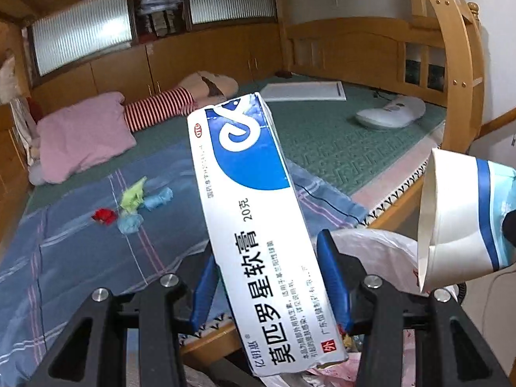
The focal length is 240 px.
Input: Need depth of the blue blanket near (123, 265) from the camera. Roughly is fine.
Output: It's 39 centimeters away.
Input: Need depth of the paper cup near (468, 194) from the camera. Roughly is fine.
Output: It's 9 centimeters away.
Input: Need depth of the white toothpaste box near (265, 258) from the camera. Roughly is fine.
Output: It's 8 centimeters away.
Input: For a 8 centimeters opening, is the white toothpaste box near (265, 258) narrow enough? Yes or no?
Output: Yes
